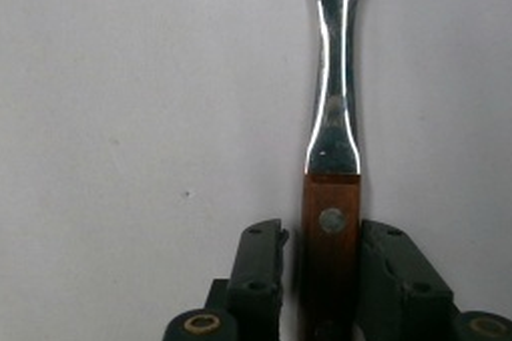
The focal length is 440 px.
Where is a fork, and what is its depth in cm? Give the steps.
Pixel: (330, 245)
Opposite edges: (302, 221), (358, 223)
Span in the image = sqrt((358 - 302)^2 + (223 - 221)^2) = 56 px
Physical span ≈ 1.2 cm
Distance from the camera = focal length * physical span / span in the image = 440 * 1.2 / 56 = 9.4 cm
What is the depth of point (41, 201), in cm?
10.6
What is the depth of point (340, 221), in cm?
8.9
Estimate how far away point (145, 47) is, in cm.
10.0
